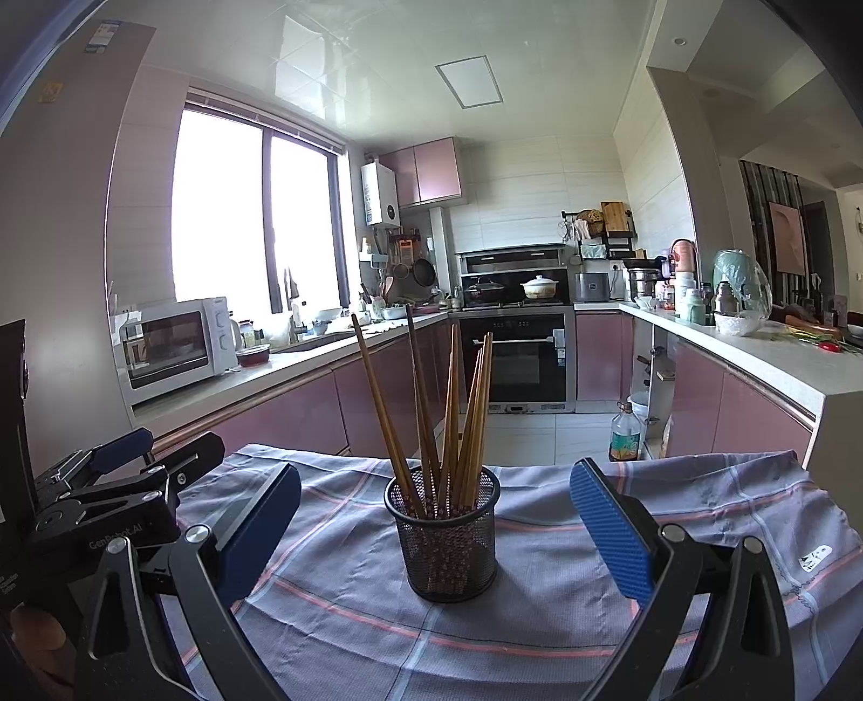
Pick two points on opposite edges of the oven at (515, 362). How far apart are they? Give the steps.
Physical size ≈ 79.5 cm
Endpoints: (514, 307), (516, 412)
Size in pixels = √((516 - 514)² + (412 - 307)²) = 105 px
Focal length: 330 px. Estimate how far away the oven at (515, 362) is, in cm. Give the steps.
Depth = focal length · physical size / size in pixels = 330 · 79.5 / 105 = 249.9 cm
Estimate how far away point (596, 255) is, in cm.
239.7
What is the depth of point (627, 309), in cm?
176.5
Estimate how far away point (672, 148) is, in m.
1.107
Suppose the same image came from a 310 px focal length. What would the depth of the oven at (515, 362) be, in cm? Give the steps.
Depth = focal length · physical size / size in pixels = 310 · 79.5 / 105 = 234.7 cm
